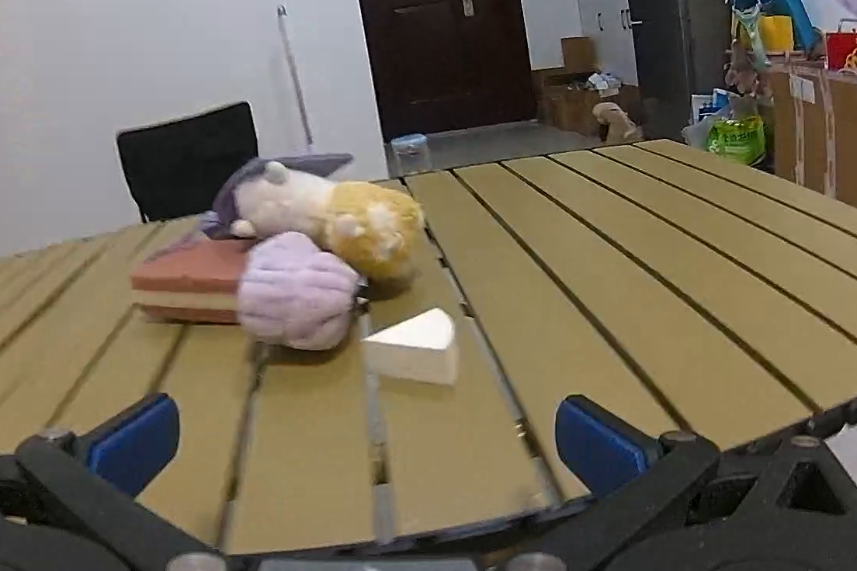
If the photo were rotated 180 degrees, which side of the white wedge-shaped sponge near 413,346 would the pink-and-cream layered sponge near 186,288 be on, right or left? right
Viewed from the camera, which direction does the white wedge-shaped sponge near 413,346 move if it trades places with the pink-and-cream layered sponge near 186,288: left or right? left
Would the left arm have the shorter reach to the crumpled lilac cloth near 299,292, if arms stood at the photo's left and right edges? yes
